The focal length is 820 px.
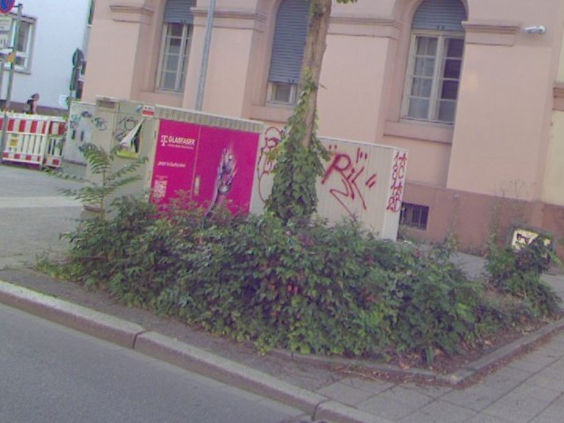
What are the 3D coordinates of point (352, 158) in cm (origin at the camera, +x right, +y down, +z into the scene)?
(85, -61, 980)

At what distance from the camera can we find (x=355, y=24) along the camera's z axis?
507 inches

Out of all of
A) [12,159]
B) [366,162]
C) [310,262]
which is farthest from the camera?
[12,159]

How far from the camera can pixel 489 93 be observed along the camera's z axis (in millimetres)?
11637

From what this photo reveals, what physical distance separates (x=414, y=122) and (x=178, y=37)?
6579 mm

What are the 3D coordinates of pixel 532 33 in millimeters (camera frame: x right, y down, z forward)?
(3523, -2396, 11165)

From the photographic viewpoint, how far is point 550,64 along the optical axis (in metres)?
11.1

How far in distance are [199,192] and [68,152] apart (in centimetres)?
800

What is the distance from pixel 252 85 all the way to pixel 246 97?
0.25 meters

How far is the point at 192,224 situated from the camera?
7.93 m

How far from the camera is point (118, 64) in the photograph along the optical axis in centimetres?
1593

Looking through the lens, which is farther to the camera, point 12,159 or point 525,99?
point 12,159

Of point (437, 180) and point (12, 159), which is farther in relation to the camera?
point (12, 159)

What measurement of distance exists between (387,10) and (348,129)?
1.90 metres

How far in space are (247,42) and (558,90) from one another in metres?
5.46

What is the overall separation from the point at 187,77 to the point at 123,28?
60.2 inches

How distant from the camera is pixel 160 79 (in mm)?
16013

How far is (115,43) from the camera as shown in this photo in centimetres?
1598

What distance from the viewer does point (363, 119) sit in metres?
12.8

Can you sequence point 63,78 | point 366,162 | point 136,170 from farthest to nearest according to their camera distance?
point 63,78, point 366,162, point 136,170

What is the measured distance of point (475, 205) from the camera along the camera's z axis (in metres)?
11.7

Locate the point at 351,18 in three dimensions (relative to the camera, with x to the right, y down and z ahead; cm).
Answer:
(110, -292, 1276)

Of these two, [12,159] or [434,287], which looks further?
[12,159]
